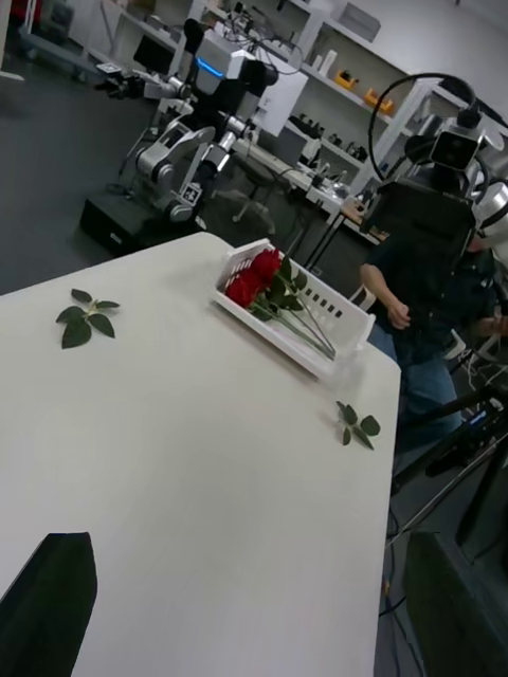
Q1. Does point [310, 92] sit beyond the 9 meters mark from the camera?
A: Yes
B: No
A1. B

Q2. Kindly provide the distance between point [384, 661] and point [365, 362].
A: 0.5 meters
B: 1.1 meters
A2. B

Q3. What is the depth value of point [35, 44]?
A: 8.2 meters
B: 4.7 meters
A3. B

